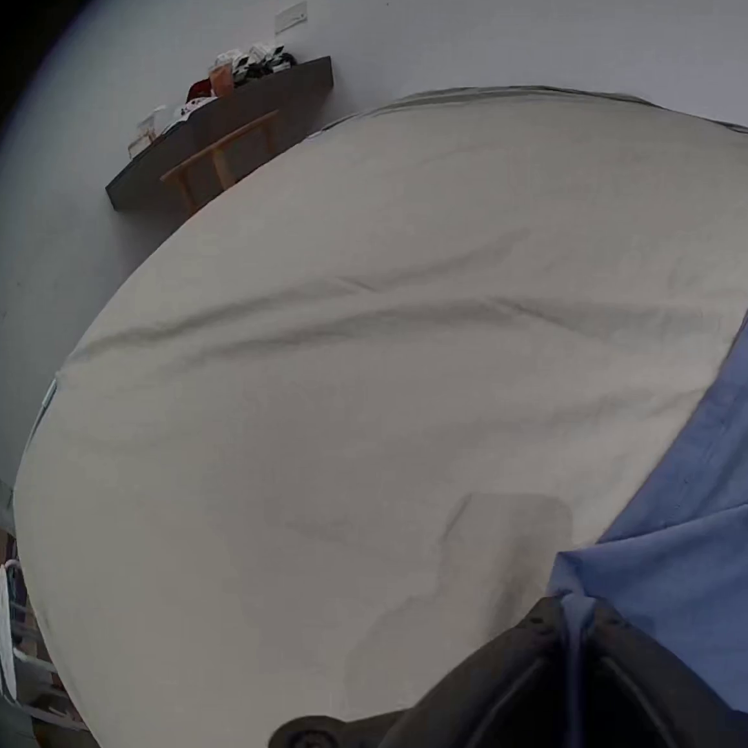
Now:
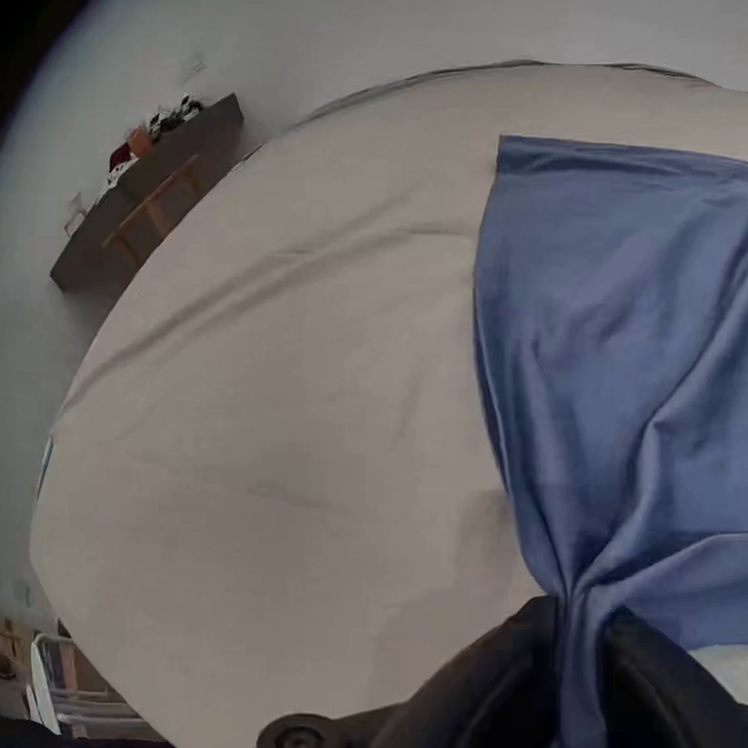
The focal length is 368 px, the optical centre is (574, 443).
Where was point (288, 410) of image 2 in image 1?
[328, 559]
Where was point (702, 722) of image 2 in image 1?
on the gripper
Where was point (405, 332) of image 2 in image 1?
[507, 491]
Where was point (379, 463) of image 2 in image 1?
hidden
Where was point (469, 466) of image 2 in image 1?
hidden
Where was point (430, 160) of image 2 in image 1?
[540, 198]
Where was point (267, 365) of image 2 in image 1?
[298, 465]
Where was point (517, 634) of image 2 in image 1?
on the gripper
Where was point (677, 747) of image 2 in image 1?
on the gripper
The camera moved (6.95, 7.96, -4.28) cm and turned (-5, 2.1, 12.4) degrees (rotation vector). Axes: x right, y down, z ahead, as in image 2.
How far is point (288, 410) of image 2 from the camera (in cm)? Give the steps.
Same point in image 1: (328, 559)
Lens distortion: too large to triangulate
Depth ≈ 17.3 cm
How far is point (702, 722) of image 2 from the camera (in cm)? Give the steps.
Same point in image 1: it moves with the camera, so can't triangulate
Depth ≈ 5.2 cm
